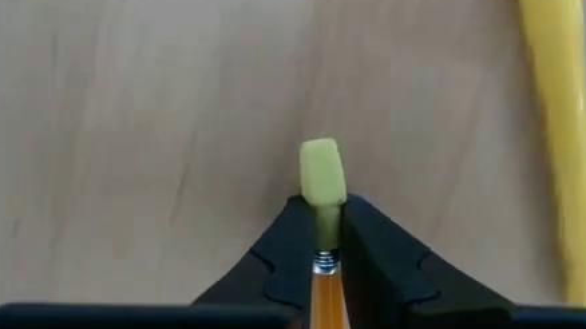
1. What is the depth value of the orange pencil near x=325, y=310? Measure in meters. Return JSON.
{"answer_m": 0.106}
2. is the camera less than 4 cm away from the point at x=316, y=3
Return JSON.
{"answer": false}
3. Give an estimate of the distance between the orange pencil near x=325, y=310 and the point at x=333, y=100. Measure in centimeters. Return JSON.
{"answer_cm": 5.1}
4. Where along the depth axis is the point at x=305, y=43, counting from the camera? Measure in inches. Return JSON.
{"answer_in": 4.1}
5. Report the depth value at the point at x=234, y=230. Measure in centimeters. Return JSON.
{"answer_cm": 11.2}
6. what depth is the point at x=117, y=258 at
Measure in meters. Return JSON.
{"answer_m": 0.110}
